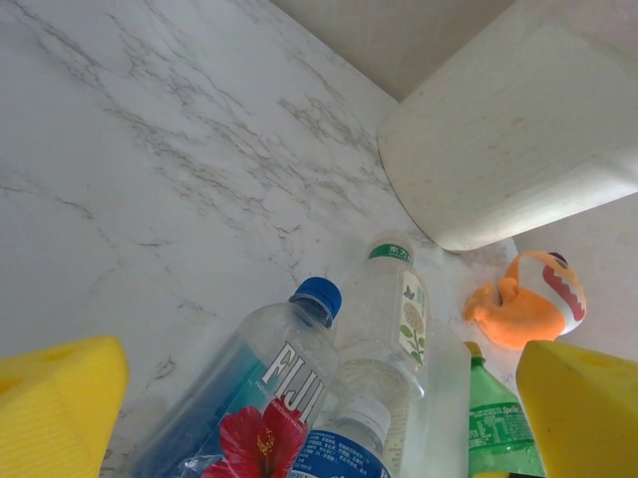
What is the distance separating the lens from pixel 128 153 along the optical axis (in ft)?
0.79

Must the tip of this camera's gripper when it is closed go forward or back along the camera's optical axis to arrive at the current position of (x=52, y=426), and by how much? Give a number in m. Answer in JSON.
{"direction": "back", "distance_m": 0.024}

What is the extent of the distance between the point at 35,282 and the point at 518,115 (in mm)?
397

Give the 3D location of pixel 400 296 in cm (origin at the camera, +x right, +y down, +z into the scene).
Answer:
(5.7, 4.1, 27.1)

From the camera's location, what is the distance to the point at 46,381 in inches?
2.78

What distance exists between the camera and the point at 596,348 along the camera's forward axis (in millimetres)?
635

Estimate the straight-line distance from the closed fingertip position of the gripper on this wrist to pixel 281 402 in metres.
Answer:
0.10

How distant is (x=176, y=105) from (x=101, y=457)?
254 millimetres

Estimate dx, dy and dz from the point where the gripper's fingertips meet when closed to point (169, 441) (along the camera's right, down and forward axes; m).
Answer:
(-0.058, 0.049, 0.054)

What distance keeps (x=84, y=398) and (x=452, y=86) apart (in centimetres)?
44.0

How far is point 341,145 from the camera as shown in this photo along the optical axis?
0.43 meters

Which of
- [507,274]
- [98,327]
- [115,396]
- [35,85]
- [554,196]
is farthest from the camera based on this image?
[507,274]

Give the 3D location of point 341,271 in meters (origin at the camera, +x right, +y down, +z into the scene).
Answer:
(0.020, 0.029, 0.337)

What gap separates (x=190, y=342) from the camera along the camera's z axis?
218mm

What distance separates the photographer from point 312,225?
337 millimetres

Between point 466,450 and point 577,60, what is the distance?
32.9 centimetres

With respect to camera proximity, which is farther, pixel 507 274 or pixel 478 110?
pixel 507 274

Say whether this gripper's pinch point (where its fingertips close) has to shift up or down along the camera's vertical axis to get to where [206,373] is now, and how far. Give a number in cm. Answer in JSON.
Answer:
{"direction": "down", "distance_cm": 4.0}

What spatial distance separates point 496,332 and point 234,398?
0.39m

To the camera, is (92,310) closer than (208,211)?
Yes

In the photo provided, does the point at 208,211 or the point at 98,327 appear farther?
the point at 208,211

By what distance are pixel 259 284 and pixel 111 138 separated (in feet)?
0.43

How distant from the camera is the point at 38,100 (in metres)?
0.22

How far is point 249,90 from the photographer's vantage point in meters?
0.35

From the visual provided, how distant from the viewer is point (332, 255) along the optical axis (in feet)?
1.11

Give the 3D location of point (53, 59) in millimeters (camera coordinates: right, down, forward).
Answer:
(-159, -107, 233)

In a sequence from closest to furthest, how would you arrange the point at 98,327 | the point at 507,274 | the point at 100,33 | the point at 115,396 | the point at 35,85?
the point at 115,396, the point at 98,327, the point at 35,85, the point at 100,33, the point at 507,274
